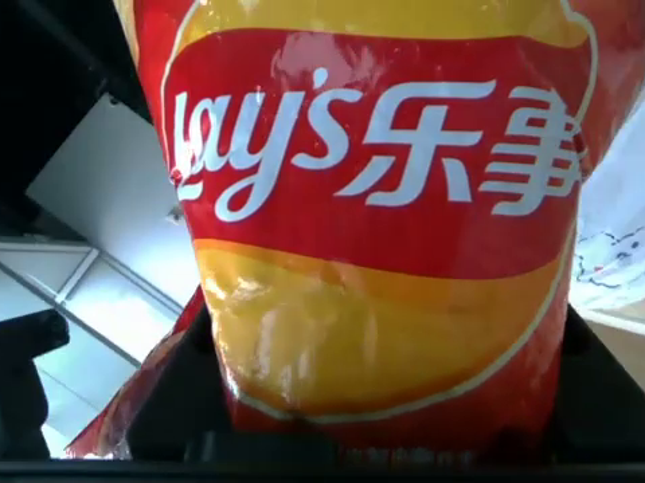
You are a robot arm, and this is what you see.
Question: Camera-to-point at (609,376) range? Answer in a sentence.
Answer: The scene depth at the point at (609,376) is 3.0 inches.

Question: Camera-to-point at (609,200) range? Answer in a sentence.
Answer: The scene depth at the point at (609,200) is 11.9 inches.

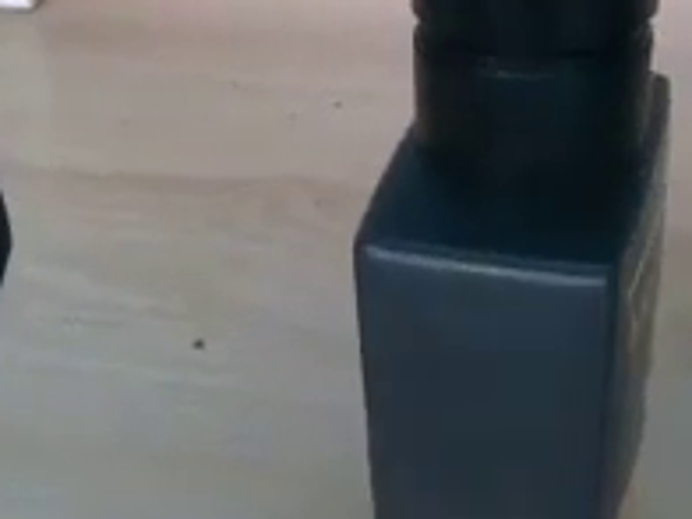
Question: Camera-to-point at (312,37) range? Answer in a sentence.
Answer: The scene depth at the point at (312,37) is 17.0 inches.

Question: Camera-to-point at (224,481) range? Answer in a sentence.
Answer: The scene depth at the point at (224,481) is 9.7 inches.

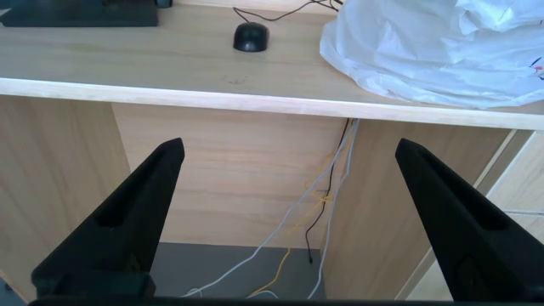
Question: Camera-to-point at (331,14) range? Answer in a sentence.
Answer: The scene depth at the point at (331,14) is 25.2 inches.

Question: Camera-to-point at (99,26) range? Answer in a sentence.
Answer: The scene depth at the point at (99,26) is 18.3 inches.

